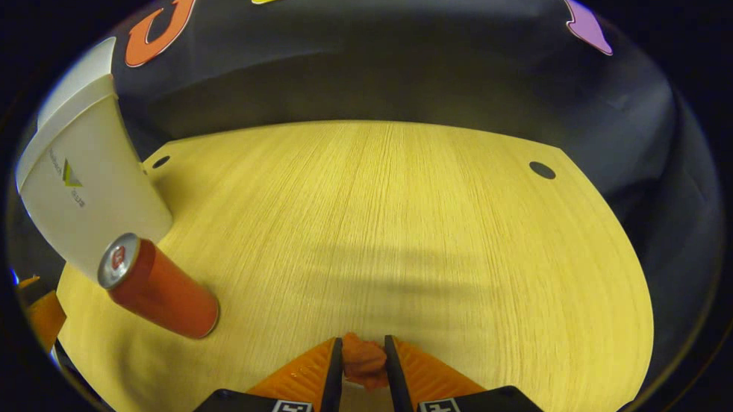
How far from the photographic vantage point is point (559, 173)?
0.348 m

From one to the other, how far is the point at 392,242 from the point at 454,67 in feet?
1.215

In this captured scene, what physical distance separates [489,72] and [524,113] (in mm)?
133

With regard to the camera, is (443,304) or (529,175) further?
(529,175)

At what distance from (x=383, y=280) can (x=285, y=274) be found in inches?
3.68

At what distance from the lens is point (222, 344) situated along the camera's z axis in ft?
0.488

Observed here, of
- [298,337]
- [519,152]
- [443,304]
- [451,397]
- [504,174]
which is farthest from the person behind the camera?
[519,152]

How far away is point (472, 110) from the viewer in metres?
0.418

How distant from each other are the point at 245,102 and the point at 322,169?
0.987 ft

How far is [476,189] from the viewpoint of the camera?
0.303 metres

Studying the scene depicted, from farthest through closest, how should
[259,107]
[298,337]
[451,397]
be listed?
[259,107] > [298,337] > [451,397]

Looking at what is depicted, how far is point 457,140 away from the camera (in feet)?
1.360

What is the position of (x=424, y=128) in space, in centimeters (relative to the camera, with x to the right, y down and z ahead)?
(11.7, -18.4, 45.7)

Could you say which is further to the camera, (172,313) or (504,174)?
(504,174)

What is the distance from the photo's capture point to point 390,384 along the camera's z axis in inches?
3.23

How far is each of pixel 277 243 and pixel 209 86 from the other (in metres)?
0.457

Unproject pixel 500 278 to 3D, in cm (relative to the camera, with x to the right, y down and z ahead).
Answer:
(13.3, 7.6, 19.8)

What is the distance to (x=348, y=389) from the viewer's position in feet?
0.406

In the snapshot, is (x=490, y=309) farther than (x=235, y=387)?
Yes

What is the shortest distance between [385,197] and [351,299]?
14.9cm

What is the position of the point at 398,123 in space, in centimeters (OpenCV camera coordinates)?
(6.7, -19.7, 47.0)

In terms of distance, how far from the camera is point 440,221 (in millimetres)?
259

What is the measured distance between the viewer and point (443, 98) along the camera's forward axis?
407 mm
